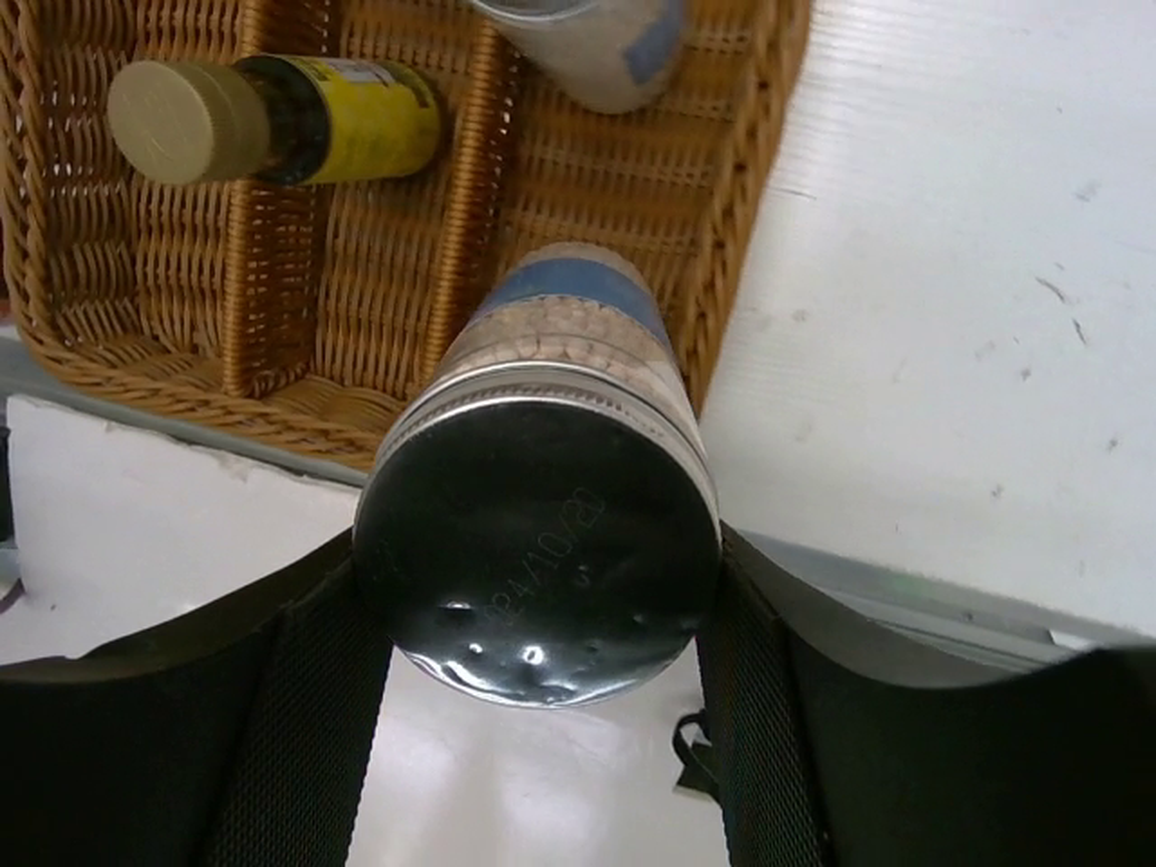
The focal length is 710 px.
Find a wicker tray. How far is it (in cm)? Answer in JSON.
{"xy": [279, 316], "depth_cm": 31.4}
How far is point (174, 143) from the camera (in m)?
0.169
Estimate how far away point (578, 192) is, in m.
0.302
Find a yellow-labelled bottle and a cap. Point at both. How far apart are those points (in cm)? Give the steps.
Yellow-labelled bottle: pixel (279, 118), depth ≈ 19.3 cm
Cap: pixel (190, 121), depth ≈ 16.6 cm
Difference across the image ≈ 1.6 cm
Depth difference = 19.3 - 16.6 = 2.7 cm
Straight-line distance = √(difference across the image² + depth difference²) = √(1.6² + 2.7²) = 3.1 cm
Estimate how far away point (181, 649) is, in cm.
7.4
